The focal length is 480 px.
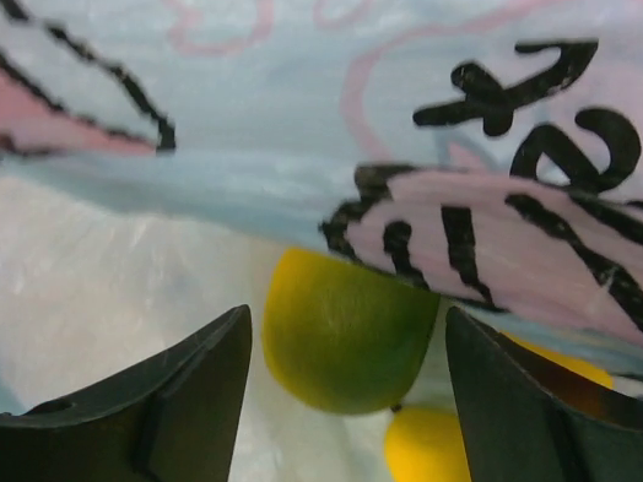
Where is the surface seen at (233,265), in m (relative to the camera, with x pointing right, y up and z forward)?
(-0.041, -0.012, 0.230)

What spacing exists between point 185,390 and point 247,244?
136 millimetres

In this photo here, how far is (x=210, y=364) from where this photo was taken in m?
0.11

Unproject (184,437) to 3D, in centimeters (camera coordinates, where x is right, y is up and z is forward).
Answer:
(-2.6, -3.8, 9.3)

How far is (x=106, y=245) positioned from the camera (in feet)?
0.80

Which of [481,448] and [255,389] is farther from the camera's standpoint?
[255,389]

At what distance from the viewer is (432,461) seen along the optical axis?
18.3 cm

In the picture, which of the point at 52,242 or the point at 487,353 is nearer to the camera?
the point at 487,353

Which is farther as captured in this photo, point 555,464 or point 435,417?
point 435,417

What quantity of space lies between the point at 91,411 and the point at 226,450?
0.06 m

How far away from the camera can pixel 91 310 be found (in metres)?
0.25

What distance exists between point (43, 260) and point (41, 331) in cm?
3.9

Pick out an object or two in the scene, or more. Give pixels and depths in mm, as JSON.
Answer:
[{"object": "round green-yellow fruit", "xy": [333, 357], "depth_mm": 154}]

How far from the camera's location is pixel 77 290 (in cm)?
25.0

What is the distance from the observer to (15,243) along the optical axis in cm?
25.3

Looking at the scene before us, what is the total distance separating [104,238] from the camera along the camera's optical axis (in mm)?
242

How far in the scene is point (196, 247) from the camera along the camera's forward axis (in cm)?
23.2
